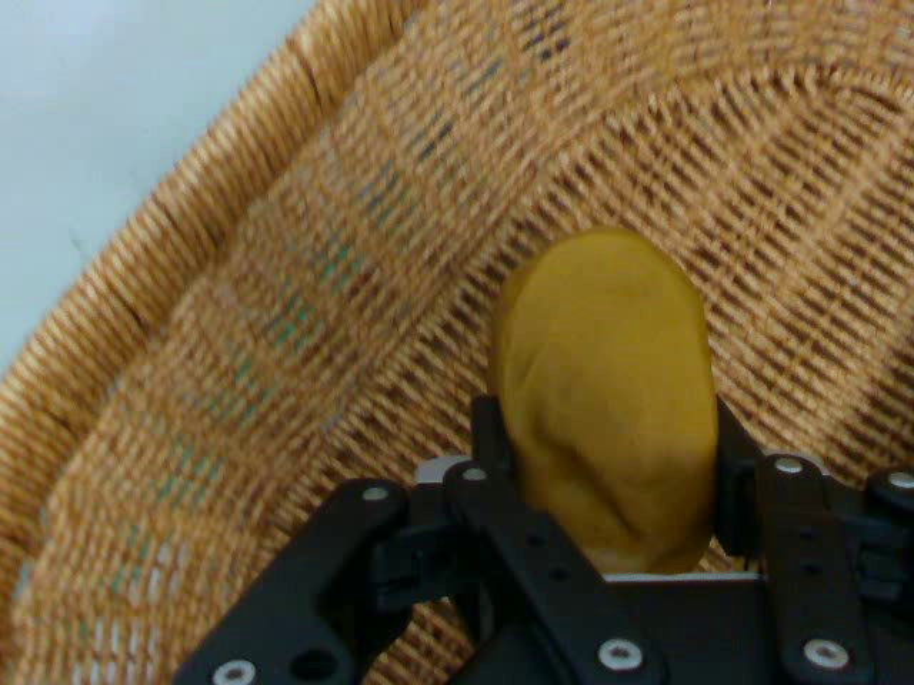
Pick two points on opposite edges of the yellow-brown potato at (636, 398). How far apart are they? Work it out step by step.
Real span ~ 4.1 cm
Edge pixels: (503, 414), (713, 390)
Span in pixels = sqrt((713 - 503)**2 + (414 - 390)**2) = 211 px
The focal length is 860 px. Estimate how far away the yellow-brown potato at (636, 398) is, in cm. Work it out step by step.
Depth = focal length * real span / span in pixels = 860 * 4.1 / 211 = 16.7 cm
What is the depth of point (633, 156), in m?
0.247
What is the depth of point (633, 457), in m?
0.164
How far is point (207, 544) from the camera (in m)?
0.224
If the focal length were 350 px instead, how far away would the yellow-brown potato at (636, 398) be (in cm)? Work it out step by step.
Depth = focal length * real span / span in pixels = 350 * 4.1 / 211 = 6.8 cm
